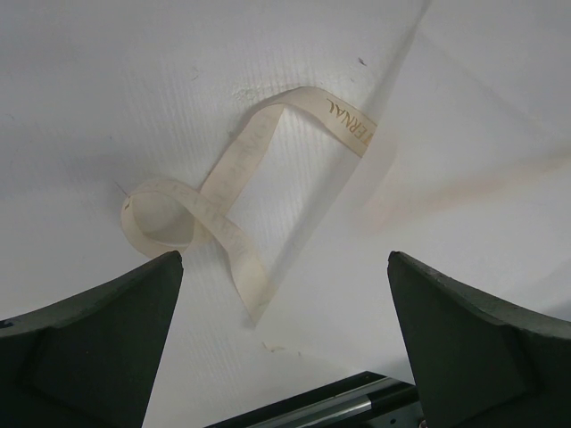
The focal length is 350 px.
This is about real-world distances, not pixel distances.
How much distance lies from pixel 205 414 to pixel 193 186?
203 mm

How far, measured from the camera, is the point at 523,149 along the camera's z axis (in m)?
0.294

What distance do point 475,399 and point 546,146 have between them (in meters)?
0.302

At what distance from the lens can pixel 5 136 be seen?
0.203m

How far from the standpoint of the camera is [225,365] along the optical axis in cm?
29.1

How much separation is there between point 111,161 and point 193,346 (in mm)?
154

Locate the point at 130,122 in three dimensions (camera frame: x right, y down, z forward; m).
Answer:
(-0.098, -0.060, 0.216)

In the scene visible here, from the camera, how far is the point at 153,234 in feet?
0.792

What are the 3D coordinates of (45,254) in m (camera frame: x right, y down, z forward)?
(-0.160, 0.023, 0.229)

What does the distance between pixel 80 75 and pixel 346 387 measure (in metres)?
0.333

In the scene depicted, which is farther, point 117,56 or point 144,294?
point 117,56

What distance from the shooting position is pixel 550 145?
0.300 metres

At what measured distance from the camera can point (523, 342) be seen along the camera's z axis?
0.064m

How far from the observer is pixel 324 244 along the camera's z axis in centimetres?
27.7

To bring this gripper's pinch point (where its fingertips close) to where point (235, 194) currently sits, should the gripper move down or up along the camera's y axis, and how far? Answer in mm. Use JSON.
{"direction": "up", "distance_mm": 35}

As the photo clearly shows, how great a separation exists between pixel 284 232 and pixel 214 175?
6.7 cm

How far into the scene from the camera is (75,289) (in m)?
0.241

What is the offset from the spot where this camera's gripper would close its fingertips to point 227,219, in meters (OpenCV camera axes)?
(-0.041, -0.017, 0.099)

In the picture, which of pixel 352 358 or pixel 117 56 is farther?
pixel 352 358

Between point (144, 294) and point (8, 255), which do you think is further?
point (8, 255)

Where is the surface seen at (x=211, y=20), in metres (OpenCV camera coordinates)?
(-0.046, -0.120, 0.209)

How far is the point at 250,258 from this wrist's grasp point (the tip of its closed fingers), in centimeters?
11.6

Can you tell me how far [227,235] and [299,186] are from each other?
0.063m

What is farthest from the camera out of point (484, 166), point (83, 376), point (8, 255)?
point (484, 166)

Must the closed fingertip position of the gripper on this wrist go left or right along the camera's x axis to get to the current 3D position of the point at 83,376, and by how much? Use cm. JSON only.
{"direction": "left", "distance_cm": 4.5}

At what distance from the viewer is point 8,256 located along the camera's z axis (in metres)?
0.224

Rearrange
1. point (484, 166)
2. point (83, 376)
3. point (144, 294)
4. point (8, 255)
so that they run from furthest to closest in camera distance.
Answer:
1. point (484, 166)
2. point (8, 255)
3. point (144, 294)
4. point (83, 376)
